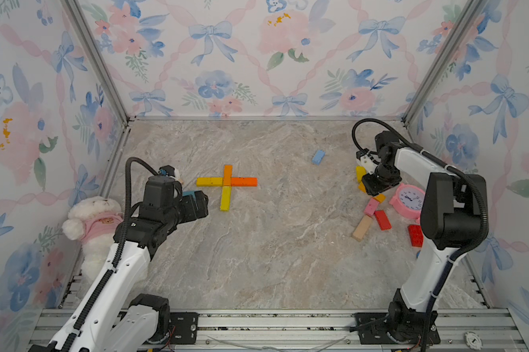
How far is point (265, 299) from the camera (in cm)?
80.2
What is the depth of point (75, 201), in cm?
92.4
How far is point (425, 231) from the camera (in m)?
0.575
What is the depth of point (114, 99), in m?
1.153
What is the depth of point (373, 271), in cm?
84.9
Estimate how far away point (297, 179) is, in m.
1.041
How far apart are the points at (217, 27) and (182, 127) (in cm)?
42.0
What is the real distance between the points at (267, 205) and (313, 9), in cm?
64.1
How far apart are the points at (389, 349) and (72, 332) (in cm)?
71.3
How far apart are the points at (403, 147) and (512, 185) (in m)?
0.322
